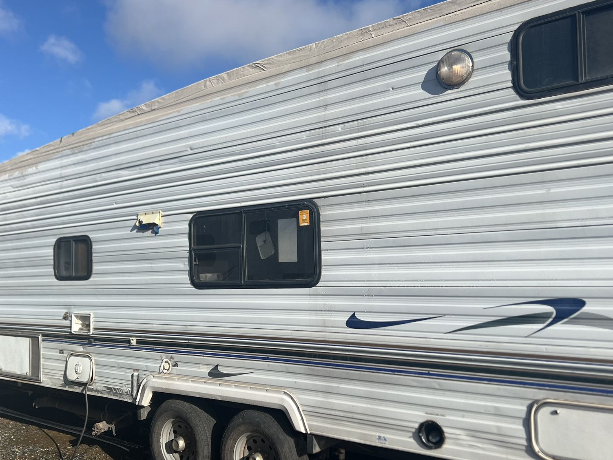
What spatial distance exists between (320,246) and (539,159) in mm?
1649

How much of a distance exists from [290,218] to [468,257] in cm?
149

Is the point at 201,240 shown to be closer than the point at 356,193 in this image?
No

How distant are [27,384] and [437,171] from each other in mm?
5877

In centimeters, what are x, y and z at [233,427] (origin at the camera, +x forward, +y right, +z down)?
(472, -61, 167)

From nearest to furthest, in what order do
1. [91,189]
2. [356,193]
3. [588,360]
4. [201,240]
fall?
1. [588,360]
2. [356,193]
3. [201,240]
4. [91,189]

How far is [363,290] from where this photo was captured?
4027 millimetres

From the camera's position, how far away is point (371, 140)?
4.11 m

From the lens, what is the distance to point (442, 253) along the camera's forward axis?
371 centimetres

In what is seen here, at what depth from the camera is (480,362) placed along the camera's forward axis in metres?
3.50

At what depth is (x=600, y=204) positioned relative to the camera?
3.20 metres

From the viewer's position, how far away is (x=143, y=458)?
6.07 m

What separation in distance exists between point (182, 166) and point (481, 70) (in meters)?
2.85

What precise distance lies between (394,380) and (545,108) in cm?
199

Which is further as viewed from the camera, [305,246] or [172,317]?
[172,317]

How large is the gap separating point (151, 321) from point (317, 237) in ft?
6.82

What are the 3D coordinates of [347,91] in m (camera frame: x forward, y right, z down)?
(4.29, 0.31, -1.05)

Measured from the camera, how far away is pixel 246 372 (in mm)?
4621

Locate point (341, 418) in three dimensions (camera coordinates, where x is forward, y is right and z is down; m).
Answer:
(4.08, 0.25, 1.37)

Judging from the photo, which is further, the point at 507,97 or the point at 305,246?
the point at 305,246

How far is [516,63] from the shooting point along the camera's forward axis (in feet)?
11.7

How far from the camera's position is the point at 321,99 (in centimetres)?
443

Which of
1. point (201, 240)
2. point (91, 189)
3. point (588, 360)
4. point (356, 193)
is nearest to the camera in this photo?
point (588, 360)
